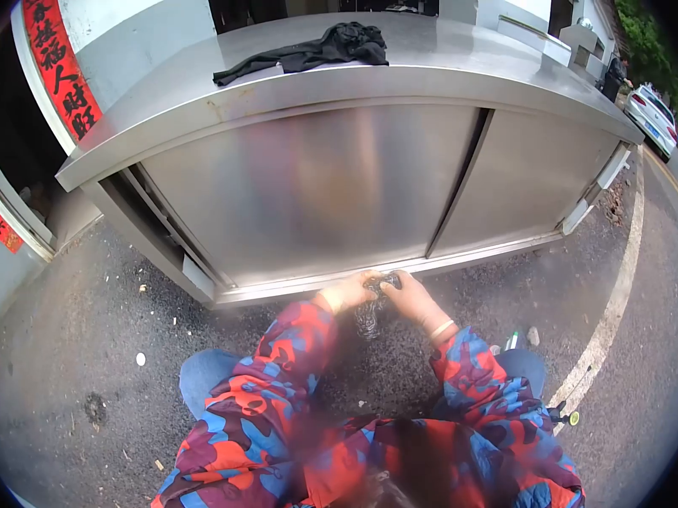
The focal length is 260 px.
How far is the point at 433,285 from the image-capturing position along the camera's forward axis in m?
0.95

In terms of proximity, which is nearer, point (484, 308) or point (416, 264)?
point (416, 264)

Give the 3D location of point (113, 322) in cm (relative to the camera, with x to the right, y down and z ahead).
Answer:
(-116.2, 36.3, 92.6)

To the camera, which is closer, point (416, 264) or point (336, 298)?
point (336, 298)

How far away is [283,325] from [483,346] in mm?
346

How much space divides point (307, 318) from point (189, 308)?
790 millimetres

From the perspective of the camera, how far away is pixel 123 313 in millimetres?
949

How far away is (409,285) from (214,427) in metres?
0.40

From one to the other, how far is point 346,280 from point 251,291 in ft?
1.33

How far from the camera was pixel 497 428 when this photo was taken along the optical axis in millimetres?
222

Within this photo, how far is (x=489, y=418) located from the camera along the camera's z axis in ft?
0.87

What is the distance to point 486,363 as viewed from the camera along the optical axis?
1.086ft

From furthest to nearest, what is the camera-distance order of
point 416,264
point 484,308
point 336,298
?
point 484,308 > point 416,264 > point 336,298

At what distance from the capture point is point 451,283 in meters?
0.95

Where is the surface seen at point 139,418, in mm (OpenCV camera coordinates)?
(-838, 707, 679)

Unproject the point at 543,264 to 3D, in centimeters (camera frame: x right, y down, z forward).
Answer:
(99.3, 5.3, 96.9)

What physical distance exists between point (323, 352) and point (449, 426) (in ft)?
0.75

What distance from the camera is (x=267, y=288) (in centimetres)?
77.3

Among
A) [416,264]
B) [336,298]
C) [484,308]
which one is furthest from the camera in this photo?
[484,308]

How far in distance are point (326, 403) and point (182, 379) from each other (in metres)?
0.53

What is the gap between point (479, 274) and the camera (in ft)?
3.16

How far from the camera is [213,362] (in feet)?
1.25

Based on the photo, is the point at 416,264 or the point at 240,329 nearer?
the point at 416,264
